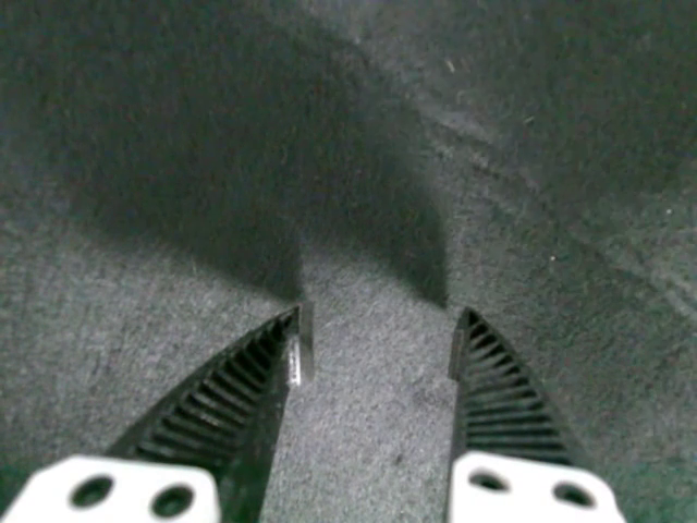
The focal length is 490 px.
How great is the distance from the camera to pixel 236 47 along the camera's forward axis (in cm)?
12.4

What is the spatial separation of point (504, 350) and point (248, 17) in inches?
4.00

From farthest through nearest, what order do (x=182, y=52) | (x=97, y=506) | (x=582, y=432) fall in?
(x=582, y=432) → (x=182, y=52) → (x=97, y=506)

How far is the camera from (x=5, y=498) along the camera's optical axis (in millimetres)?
142

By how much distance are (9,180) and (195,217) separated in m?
0.047

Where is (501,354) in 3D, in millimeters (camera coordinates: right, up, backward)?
(35, -21, -112)

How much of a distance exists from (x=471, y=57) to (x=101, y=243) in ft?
0.356

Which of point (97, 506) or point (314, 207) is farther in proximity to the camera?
point (314, 207)

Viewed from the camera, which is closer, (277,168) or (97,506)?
(97,506)

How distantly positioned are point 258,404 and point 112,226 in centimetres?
6.7

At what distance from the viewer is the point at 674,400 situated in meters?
0.148

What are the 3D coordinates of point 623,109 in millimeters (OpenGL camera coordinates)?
(73, 41, -132)

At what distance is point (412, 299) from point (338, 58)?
67 mm

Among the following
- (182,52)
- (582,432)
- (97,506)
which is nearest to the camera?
(97,506)

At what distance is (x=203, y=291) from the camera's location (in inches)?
5.33

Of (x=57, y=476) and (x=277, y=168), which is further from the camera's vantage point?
(x=277, y=168)

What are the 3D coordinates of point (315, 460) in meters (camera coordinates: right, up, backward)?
(-0.010, -0.059, -0.146)

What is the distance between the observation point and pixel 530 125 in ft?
0.432

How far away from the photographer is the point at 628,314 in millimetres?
143

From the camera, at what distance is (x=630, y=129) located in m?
0.133

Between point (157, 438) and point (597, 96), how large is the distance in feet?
0.434

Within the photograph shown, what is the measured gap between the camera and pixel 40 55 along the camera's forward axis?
4.78 inches

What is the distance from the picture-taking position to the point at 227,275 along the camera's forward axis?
0.135 metres
